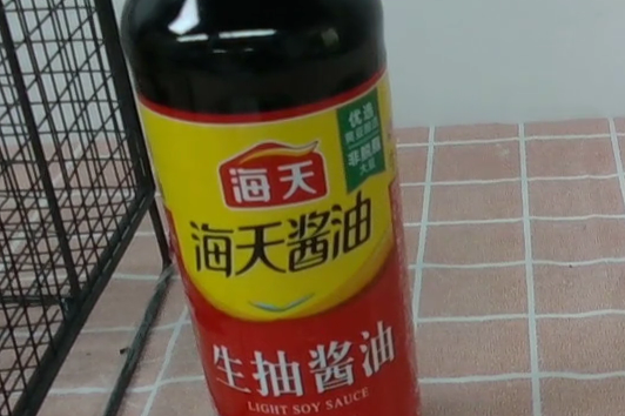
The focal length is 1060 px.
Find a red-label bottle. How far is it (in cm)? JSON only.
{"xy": [255, 13], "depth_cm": 22.2}
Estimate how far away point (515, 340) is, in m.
0.421
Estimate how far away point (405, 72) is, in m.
0.591
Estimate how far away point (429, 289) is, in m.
0.457
